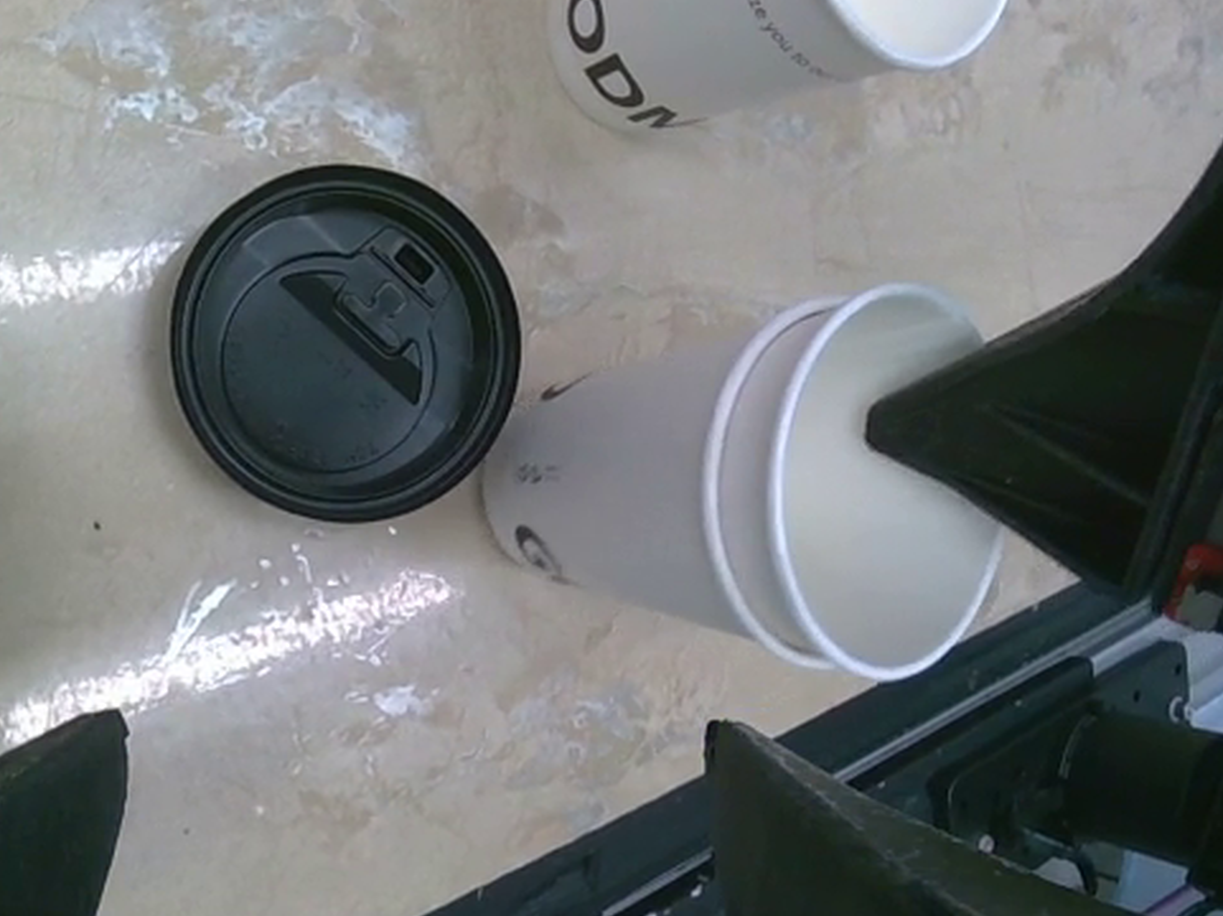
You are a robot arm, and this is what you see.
What's the minimum gripper opening that fits around the black lid, in mm?
96 mm.
how far is the cup located at x=667, y=41 from the black lid located at x=344, y=311 in real life
Measure in mm.
115 mm.
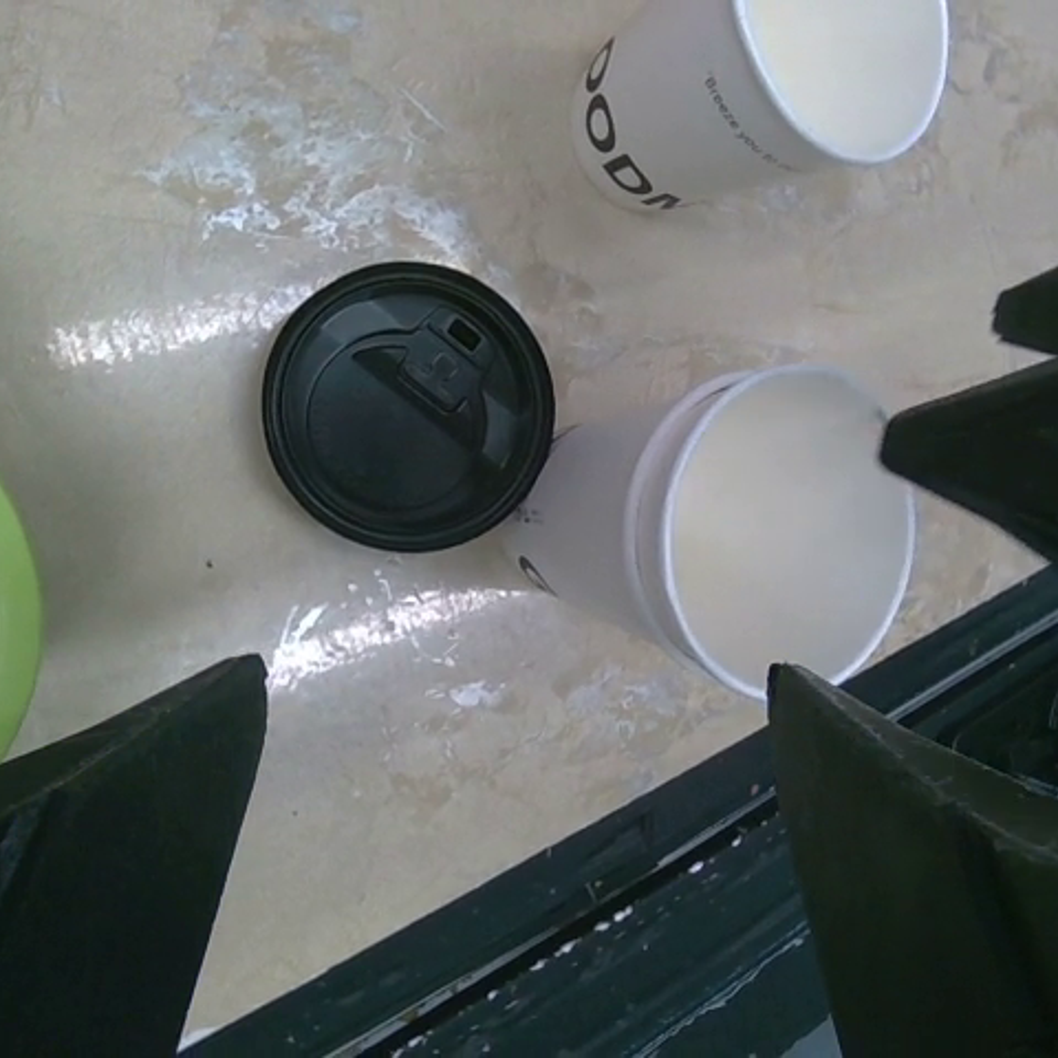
how far is the black lid located at x=406, y=384 from the cup located at x=715, y=98 in real life
Measure in mm.
129 mm.
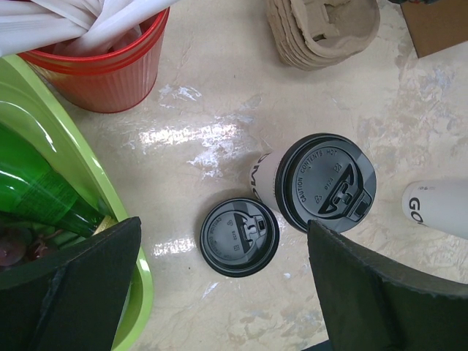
how far is the lid located at x=239, y=238 from the cup located at x=434, y=204 in real life
Measure in mm.
260 mm.
